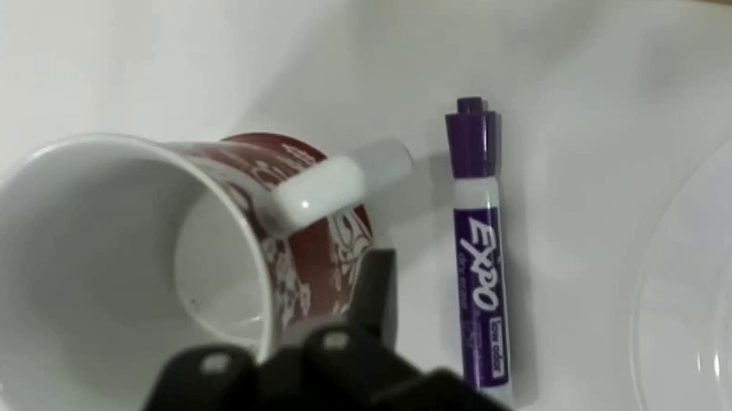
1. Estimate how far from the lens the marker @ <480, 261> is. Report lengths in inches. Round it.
It's about 9 inches away.
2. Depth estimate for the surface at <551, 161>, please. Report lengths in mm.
Approximately 240 millimeters.
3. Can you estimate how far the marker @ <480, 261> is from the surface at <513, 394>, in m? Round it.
Around 0.06 meters, point to point.
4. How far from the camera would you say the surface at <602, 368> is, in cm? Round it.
Approximately 24 centimeters.
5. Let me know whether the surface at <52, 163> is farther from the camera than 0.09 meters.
yes
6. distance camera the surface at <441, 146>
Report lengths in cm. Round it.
Estimated at 25 centimeters.
